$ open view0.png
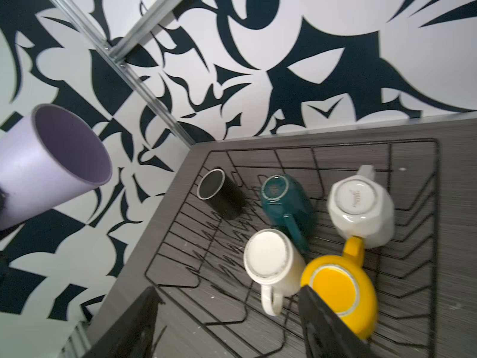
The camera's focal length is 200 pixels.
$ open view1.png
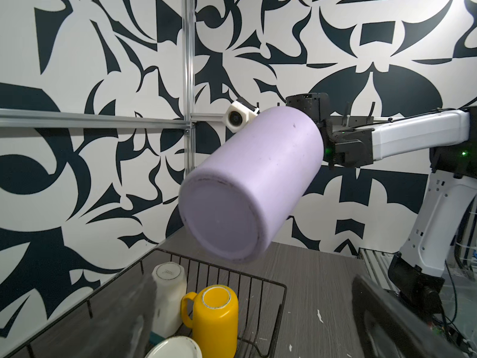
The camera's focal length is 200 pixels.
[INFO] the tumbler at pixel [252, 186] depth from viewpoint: 103 mm.
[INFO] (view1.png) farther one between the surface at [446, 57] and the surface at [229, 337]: The surface at [446, 57].
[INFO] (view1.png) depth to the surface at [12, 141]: 418 mm.
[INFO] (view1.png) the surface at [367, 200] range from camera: 705 mm.
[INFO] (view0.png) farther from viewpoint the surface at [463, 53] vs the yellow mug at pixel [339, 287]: The surface at [463, 53].
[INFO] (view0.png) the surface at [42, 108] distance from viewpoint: 185 mm.
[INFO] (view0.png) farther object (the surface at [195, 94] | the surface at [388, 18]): The surface at [195, 94].
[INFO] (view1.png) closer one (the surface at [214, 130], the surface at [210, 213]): The surface at [210, 213].
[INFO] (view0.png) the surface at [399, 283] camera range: 304 mm.
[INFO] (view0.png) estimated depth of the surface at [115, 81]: 697 mm.
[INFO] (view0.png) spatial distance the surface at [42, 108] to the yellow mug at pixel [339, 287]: 357 mm.
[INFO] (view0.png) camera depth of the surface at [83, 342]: 561 mm.
